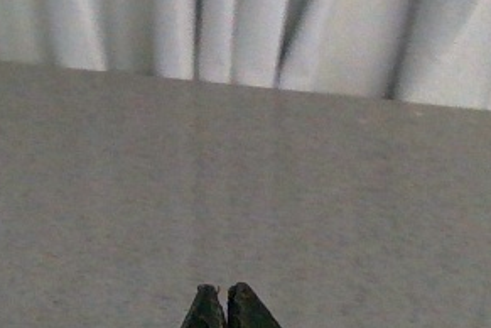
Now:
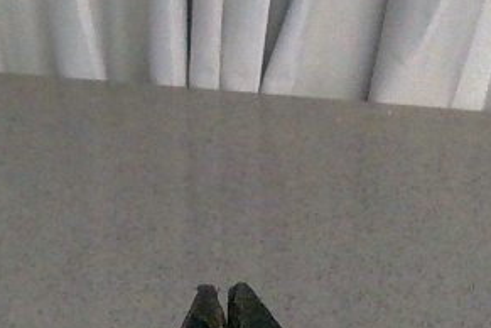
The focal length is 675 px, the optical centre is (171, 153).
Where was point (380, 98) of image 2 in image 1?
[408, 97]
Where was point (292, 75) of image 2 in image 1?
[311, 68]
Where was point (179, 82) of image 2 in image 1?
[187, 73]
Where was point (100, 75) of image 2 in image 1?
[100, 63]
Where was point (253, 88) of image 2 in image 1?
[268, 83]
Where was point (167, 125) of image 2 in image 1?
[174, 126]
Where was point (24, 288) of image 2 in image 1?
[13, 320]
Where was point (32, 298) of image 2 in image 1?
out of view
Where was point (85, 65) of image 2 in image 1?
[84, 55]
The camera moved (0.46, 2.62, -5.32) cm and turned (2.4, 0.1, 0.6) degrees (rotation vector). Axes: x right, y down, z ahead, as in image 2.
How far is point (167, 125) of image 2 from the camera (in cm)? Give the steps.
In image 1: (174, 126)
Lens distortion: small
Without the rotation = (174, 126) rotated by (-2.4, -0.1, -0.6) degrees = (173, 154)
Disparity in y = 154 - 125 = 29 px
Pixels from centre = 154 - 153 = 1 px
Depth = (focal length * move down - pixels from centre * move ahead) / disparity = (675 * 2.62 - 1 * (-5.32)) / 29 = (1768.5 - (-5.32)) / 29 = 1773.82 / 29 = 61.2 cm
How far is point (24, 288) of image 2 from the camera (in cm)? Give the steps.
In image 1: (13, 320)
Lens distortion: small
Without the rotation = (13, 320) rotated by (-2.4, -0.1, -0.6) degrees = (12, 352)
Disparity in y = 352 - 288 = 64 px
Pixels from centre = 352 - 153 = 199 px
Depth = (focal length * move down - pixels from centre * move ahead) / disparity = (675 * 2.62 - 199 * (-5.32)) / 64 = (1768.5 - (-1058.68)) / 64 = 2827.18 / 64 = 44.2 cm
